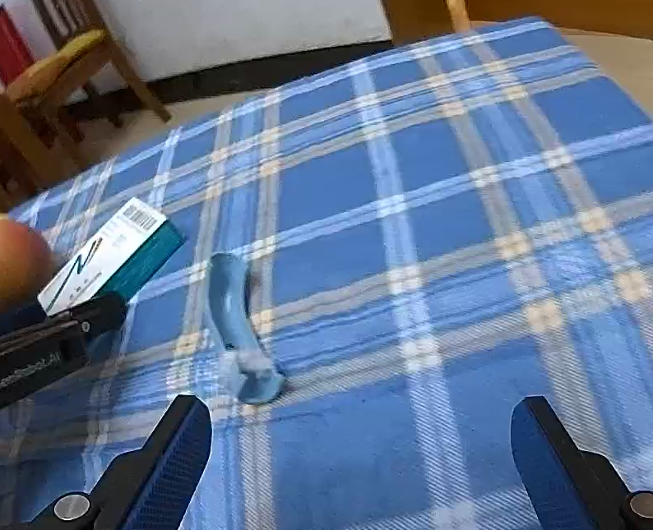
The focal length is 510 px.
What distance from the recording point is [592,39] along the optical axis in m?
1.239

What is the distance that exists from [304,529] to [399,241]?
0.419 feet

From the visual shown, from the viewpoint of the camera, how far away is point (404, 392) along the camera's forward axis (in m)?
0.174

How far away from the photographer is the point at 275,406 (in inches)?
7.46

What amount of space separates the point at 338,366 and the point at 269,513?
0.061 meters

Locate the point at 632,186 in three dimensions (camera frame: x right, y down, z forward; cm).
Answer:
(13.5, -3.5, 19.6)

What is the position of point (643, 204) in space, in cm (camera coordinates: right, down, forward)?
(13.5, -2.7, 18.7)

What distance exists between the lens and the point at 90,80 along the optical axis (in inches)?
73.63

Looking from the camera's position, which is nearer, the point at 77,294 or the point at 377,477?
the point at 377,477

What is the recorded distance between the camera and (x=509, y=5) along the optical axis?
1.366m

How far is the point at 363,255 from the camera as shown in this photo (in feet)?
0.739

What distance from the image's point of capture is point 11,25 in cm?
171.0

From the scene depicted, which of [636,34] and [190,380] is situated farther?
[636,34]

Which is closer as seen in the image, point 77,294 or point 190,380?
point 190,380

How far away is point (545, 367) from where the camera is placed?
0.160 meters

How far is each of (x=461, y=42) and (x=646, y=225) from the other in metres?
0.213

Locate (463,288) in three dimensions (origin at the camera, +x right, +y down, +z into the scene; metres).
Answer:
(0.053, 0.009, 0.194)

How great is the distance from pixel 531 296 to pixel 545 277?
0.011 m

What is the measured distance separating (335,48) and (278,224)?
1.328m

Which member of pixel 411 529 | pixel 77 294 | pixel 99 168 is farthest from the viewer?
pixel 99 168

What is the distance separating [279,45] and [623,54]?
1.042 meters

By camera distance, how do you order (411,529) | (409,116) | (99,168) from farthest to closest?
1. (99,168)
2. (409,116)
3. (411,529)

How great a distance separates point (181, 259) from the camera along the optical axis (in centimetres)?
27.3
